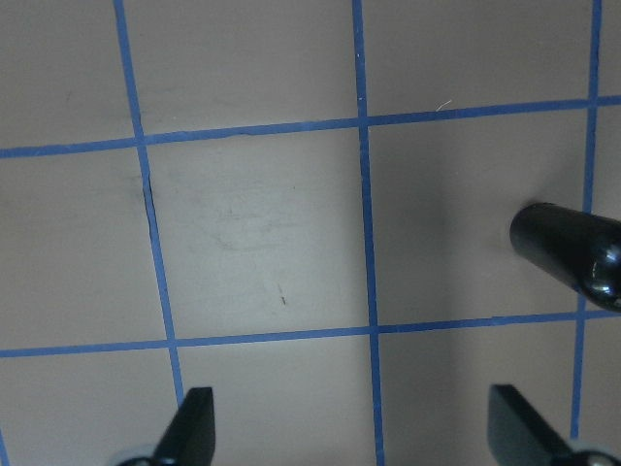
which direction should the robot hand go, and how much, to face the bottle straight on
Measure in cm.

21.2 cm right; 2.2 cm up

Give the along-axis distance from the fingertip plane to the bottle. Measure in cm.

Roughly 23.3 cm

